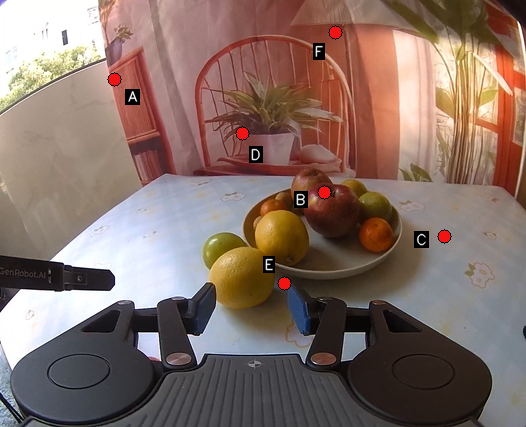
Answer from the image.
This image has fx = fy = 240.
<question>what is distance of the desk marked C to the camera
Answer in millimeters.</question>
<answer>247 mm</answer>
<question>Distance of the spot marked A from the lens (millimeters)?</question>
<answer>612 mm</answer>
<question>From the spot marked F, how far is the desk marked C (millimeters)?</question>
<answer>449 mm</answer>
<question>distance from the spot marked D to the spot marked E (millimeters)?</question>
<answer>472 mm</answer>
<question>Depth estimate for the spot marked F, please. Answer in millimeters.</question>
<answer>370 mm</answer>
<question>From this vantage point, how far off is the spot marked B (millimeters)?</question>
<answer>263 mm</answer>
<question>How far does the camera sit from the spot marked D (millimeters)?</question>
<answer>602 mm</answer>
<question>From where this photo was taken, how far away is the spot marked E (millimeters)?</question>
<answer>245 mm</answer>
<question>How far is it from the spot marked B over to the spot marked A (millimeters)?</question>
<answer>789 mm</answer>
